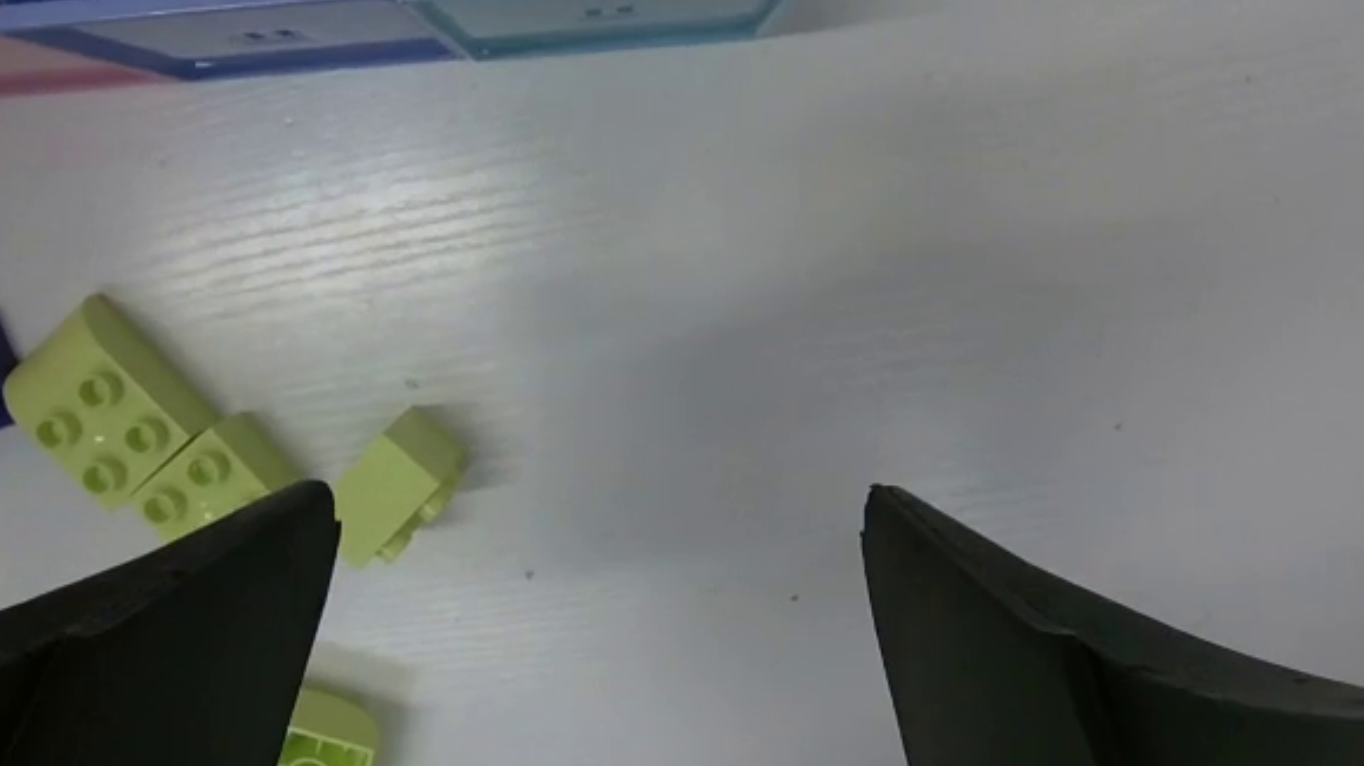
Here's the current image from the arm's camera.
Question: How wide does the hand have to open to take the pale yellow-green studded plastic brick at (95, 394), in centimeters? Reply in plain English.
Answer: A gripper closing on the pale yellow-green studded plastic brick at (95, 394) needs an opening of about 4.3 centimetres.

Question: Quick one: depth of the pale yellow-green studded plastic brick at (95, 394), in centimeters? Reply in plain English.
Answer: The depth at the pale yellow-green studded plastic brick at (95, 394) is 23.2 centimetres.

